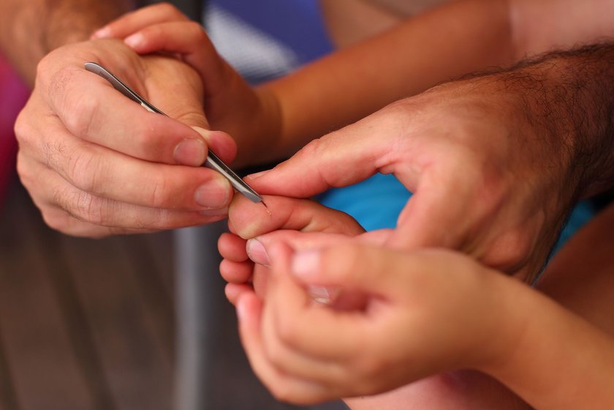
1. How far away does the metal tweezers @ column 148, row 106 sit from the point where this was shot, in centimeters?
41.6 centimeters
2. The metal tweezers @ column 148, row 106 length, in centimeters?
8.5 centimeters
